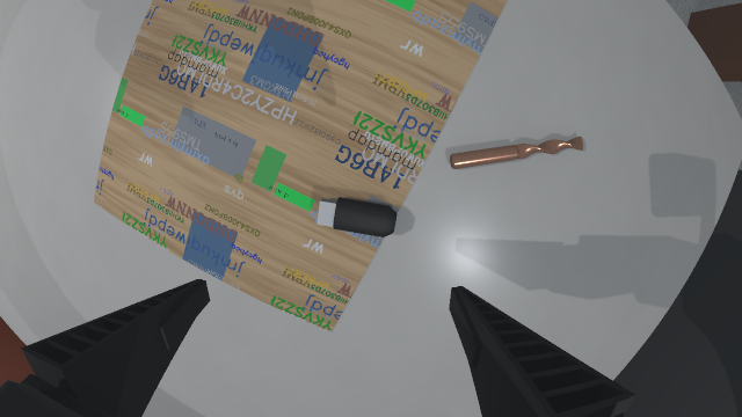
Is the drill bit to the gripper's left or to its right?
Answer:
right
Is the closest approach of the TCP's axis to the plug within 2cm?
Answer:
Yep
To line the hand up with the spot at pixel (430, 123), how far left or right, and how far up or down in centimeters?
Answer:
right: 5.6 and up: 5.9
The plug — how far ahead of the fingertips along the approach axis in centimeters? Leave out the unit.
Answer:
11.0
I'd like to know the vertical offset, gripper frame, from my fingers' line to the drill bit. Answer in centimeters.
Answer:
up: 4.1
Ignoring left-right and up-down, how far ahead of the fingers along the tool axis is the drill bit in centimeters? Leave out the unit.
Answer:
11.8
